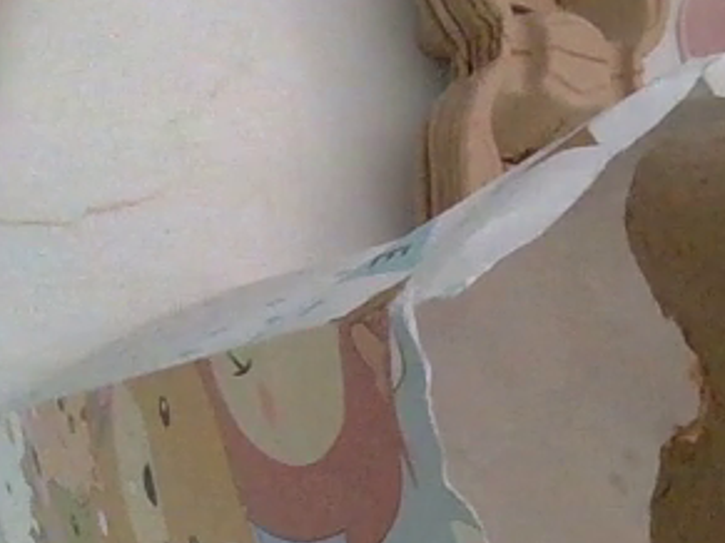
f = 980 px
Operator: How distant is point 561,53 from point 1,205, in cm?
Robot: 20.8 cm.
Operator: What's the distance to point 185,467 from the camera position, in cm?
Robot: 16.5 cm.
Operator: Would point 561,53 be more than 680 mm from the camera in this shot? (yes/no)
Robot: No.
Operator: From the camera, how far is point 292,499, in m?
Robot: 0.133 m.
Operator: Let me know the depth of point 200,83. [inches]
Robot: 15.4 in.
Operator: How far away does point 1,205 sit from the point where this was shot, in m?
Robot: 0.351 m.
